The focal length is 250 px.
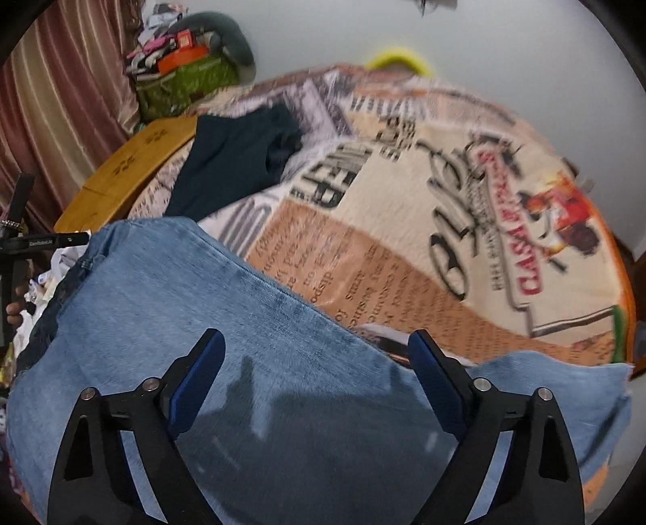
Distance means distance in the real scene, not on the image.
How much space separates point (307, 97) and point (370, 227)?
0.403m

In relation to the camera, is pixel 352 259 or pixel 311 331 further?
pixel 352 259

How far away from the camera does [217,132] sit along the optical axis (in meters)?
0.371

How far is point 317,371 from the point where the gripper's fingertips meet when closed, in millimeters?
41

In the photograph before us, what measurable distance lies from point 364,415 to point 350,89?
1.755ft

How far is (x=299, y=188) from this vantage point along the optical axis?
20.7 cm

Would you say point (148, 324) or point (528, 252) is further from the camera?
point (528, 252)

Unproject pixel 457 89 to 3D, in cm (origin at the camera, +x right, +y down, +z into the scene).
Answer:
(30.0, -37.8, 36.0)

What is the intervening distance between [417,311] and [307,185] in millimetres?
140

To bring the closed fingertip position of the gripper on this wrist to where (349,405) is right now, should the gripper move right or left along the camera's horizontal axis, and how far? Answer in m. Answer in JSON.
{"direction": "right", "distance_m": 0.021}

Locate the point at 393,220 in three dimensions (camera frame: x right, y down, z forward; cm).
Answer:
(6.8, -4.1, 20.6)

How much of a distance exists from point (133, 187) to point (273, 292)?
501 mm

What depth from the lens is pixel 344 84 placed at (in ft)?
1.366

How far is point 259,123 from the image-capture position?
371 mm

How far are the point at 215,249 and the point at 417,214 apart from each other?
18.2 centimetres

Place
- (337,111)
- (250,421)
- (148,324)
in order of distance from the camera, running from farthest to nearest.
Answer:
(337,111) > (148,324) > (250,421)

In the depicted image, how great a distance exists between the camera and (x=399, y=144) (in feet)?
1.147

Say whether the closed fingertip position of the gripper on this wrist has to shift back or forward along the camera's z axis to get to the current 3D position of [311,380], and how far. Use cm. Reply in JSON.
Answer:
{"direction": "forward", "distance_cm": 2.3}

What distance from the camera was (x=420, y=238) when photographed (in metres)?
0.208

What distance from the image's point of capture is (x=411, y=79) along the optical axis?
39.3 centimetres

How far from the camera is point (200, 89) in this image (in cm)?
101.1

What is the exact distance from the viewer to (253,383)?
143 millimetres

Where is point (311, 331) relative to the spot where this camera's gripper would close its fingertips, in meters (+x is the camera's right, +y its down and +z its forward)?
(-0.003, 0.006, 0.038)

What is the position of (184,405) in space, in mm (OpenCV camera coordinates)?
(-43, 45, 65)

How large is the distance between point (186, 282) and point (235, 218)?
6.7 centimetres

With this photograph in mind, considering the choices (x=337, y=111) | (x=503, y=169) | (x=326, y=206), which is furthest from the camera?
(x=337, y=111)

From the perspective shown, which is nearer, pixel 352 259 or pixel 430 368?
pixel 430 368
